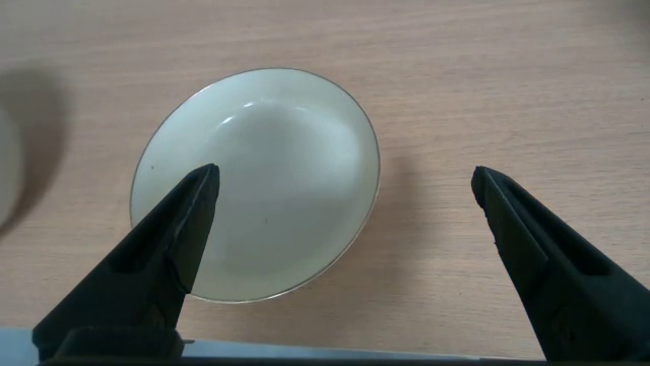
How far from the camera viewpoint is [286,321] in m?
0.162

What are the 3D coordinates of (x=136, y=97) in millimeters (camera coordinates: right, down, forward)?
(-146, -66, 258)

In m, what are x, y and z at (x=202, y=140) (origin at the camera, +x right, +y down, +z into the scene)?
(-0.078, -0.027, 0.216)

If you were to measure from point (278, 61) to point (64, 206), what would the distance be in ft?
0.579

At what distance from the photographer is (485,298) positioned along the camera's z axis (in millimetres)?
152

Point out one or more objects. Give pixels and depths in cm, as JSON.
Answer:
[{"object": "dish", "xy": [258, 193], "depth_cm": 19.7}]

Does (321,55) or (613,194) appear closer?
(613,194)

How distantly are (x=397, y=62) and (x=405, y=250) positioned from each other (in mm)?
135

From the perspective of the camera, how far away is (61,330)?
6.0 cm

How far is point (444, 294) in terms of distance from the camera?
0.156m

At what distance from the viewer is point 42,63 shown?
0.994ft

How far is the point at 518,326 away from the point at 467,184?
0.072m

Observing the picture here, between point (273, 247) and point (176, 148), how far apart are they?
0.089 meters

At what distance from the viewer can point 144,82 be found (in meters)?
0.265

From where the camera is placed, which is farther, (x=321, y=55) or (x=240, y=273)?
(x=321, y=55)

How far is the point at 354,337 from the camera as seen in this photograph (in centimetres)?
15.3

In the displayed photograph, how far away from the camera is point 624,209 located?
0.162m
